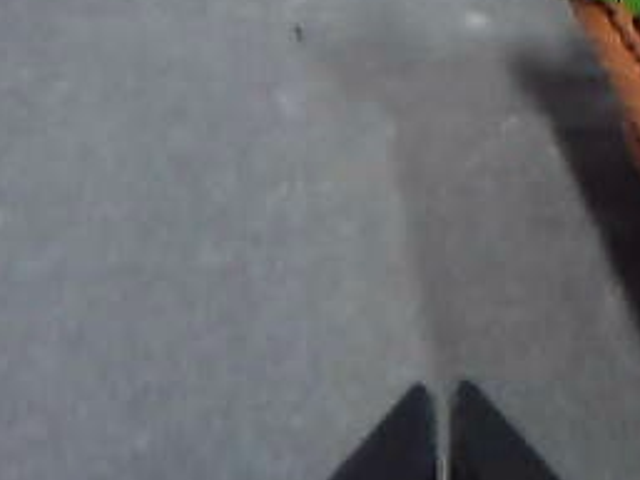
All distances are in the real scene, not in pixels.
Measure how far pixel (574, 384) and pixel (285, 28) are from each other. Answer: About 0.235 metres
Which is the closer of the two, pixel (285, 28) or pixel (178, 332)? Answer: Pixel (178, 332)
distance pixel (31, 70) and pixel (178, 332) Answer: About 0.169 metres
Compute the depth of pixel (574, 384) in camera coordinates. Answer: About 0.311 metres
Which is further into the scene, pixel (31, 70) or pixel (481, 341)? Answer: Pixel (31, 70)
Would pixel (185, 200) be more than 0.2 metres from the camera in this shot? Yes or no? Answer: Yes
